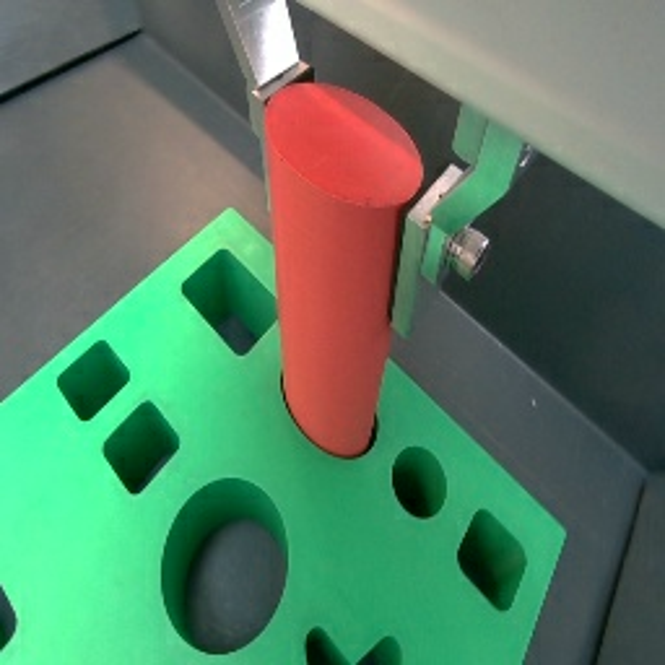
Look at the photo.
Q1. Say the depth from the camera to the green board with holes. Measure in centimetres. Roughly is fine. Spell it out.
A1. Twenty centimetres

